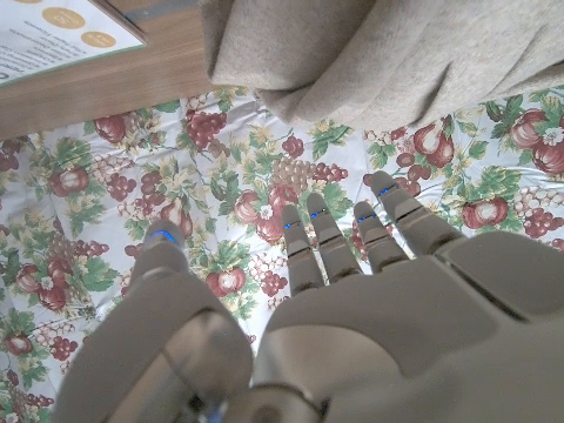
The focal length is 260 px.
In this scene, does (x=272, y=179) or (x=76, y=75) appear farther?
(x=272, y=179)

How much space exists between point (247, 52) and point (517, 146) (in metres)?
0.586

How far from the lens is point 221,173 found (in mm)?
565

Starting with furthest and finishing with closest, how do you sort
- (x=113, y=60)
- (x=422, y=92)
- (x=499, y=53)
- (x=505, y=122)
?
(x=505, y=122)
(x=113, y=60)
(x=422, y=92)
(x=499, y=53)

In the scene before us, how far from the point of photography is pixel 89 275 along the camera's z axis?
600 mm

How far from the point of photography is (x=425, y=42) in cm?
12.6

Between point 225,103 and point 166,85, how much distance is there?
11.7 cm

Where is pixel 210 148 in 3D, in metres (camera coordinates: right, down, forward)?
(-0.152, -0.122, 0.562)

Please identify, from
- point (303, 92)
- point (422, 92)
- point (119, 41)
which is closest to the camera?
point (422, 92)

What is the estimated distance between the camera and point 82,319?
2.006 ft

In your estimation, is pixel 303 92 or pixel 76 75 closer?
pixel 303 92

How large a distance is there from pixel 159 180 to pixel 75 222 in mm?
214

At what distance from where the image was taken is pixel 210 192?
0.571 metres

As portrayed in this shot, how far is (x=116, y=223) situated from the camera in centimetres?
59.1

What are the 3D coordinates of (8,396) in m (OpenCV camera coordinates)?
(-0.702, 0.438, 0.652)

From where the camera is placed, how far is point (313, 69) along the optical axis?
0.650 feet

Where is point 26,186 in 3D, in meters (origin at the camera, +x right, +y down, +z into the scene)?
(-0.573, -0.051, 0.590)

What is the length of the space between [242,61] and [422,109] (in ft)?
0.502

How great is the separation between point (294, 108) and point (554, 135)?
0.573 meters

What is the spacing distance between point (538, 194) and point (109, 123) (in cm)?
90.1

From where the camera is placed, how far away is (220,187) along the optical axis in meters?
0.568

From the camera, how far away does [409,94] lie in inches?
6.91

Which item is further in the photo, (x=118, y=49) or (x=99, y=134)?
(x=99, y=134)
